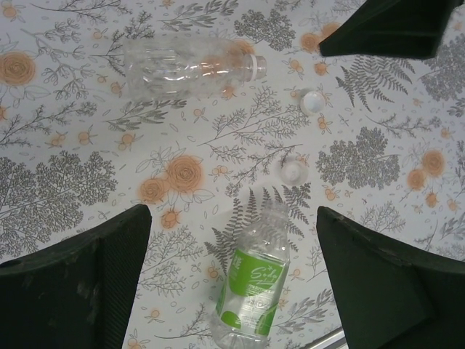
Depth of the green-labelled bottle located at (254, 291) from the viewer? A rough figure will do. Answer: 289 mm.
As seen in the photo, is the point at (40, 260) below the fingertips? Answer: Yes.
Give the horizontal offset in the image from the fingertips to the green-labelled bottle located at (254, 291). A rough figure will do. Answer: 24 mm to the right.
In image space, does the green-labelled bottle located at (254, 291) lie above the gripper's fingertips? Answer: No.
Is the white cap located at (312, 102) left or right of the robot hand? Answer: Right.
